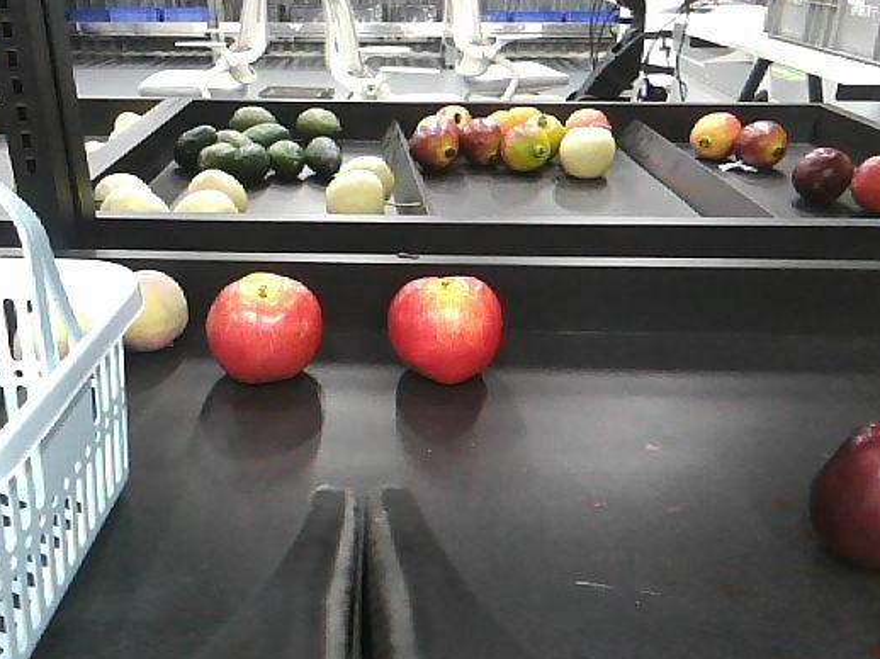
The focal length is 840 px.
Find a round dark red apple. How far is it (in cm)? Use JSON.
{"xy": [860, 490], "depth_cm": 48.8}
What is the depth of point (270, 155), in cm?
132.0
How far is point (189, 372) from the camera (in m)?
0.75
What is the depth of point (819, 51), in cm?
220.7
